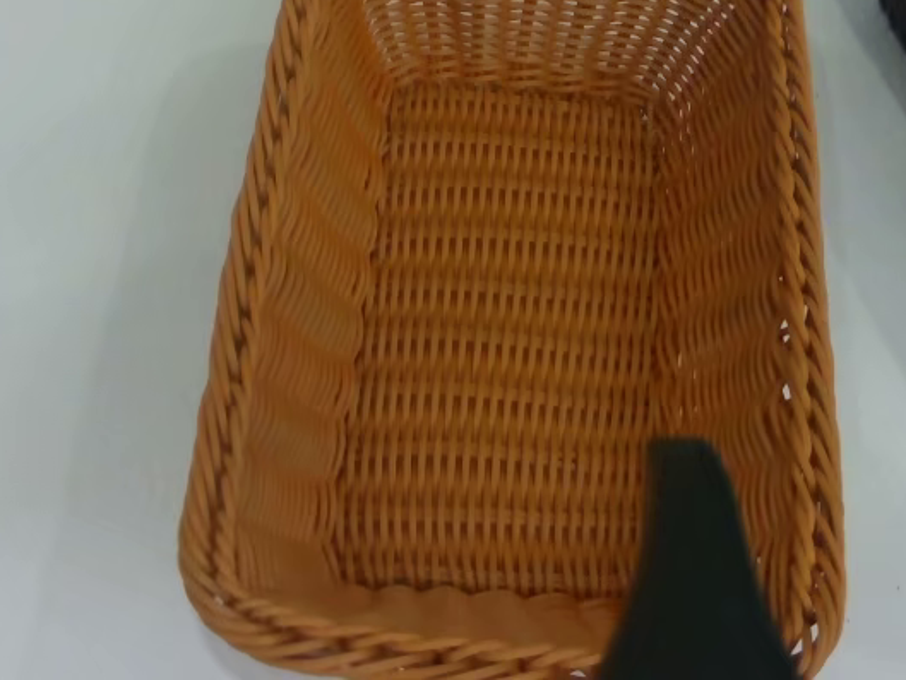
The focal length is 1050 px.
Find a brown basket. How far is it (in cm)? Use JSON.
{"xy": [519, 288], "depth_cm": 43.3}
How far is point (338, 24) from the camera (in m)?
0.416
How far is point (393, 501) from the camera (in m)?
0.392
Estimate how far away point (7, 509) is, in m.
0.385
